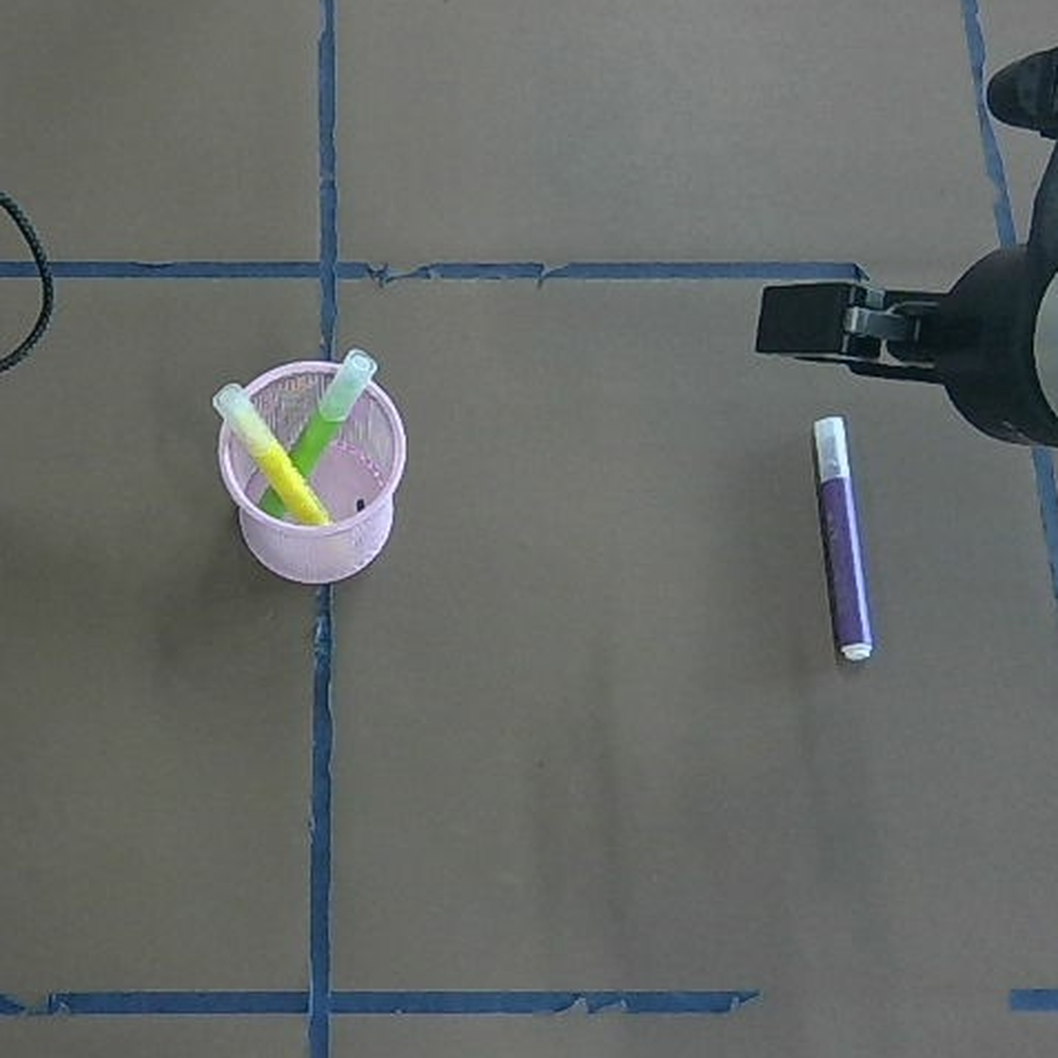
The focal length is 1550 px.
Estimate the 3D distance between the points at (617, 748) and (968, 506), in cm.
24.0
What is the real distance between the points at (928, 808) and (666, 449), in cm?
23.0
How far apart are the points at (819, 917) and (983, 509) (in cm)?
24.3
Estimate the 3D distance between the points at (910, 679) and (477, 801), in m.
0.239
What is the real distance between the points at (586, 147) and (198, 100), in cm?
23.5
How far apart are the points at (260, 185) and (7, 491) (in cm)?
23.4
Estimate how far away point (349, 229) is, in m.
0.906
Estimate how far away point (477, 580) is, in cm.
83.3
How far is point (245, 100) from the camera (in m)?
0.938
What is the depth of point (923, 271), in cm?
90.0
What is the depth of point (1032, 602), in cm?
82.9
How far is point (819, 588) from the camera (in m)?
0.831
